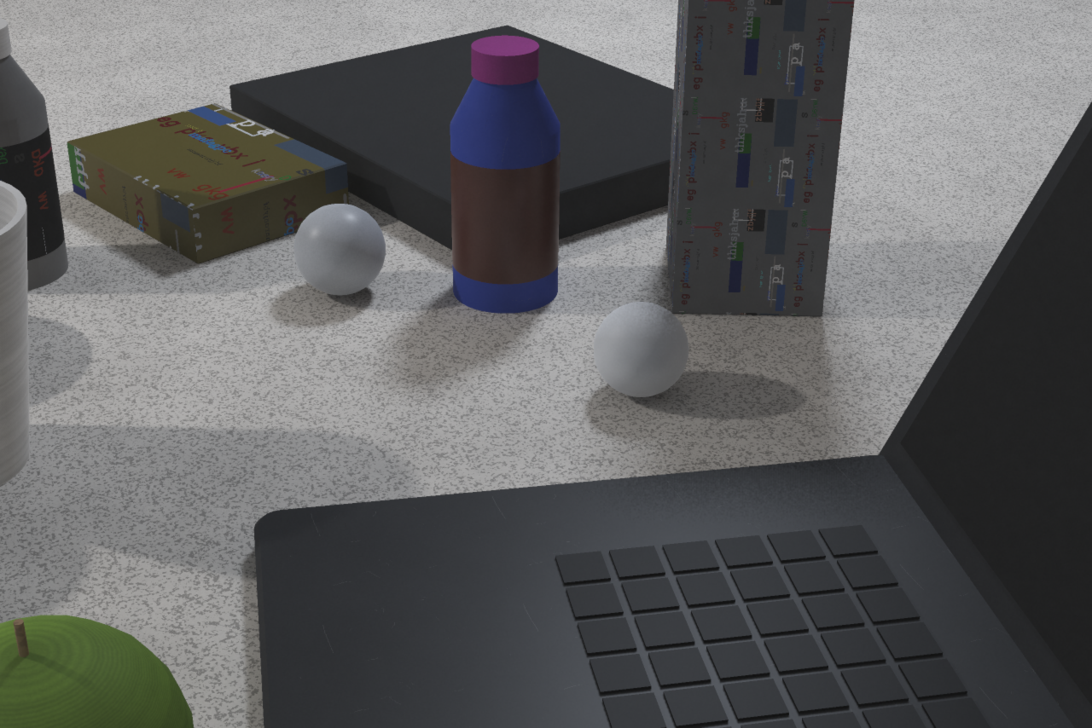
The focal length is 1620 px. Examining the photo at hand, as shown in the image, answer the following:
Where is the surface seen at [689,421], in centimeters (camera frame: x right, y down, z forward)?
(5.9, 2.4, 66.5)

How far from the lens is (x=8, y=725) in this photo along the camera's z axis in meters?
0.396

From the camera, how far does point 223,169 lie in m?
0.824

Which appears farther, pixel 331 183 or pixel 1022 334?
pixel 331 183

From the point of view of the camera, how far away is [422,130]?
88.8cm

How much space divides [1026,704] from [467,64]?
1.988ft

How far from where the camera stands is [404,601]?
53.6 cm

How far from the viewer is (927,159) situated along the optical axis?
929 mm

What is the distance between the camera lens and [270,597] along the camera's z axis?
21.14 inches

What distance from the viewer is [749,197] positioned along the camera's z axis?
2.370ft

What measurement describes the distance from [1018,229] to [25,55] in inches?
28.89

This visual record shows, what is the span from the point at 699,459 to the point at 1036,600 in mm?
160

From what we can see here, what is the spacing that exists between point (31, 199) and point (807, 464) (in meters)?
0.381

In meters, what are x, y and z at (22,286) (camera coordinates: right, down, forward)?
(-0.192, -0.028, 0.595)

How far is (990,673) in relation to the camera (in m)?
0.506

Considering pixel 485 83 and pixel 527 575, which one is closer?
pixel 527 575

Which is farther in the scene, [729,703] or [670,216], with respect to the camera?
[670,216]
